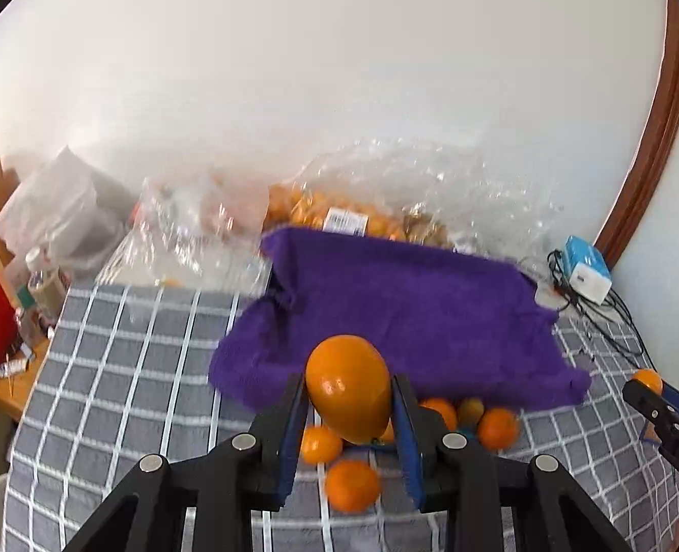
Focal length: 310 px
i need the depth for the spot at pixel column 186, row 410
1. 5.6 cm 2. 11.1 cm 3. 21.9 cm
3
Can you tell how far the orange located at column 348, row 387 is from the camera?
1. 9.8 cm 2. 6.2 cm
1
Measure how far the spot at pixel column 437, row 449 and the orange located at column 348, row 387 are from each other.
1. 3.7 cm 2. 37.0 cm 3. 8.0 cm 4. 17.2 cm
1
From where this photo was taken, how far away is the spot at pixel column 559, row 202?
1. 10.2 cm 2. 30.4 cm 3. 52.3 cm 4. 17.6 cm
3
